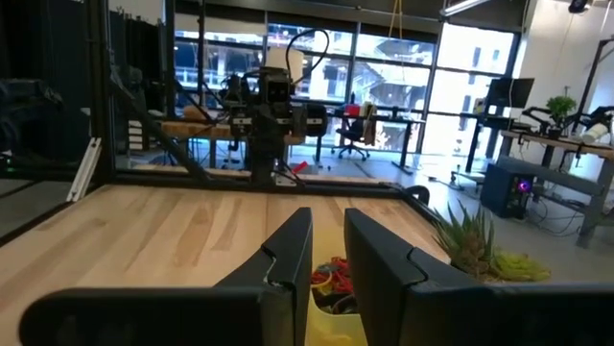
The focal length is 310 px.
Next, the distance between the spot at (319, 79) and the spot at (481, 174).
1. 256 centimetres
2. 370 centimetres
1. 256 centimetres
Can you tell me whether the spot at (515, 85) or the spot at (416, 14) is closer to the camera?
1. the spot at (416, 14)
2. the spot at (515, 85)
2. the spot at (515, 85)
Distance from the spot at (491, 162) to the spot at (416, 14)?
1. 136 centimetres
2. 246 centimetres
2. 246 centimetres
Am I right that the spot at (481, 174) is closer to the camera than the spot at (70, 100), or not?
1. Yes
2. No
2. No
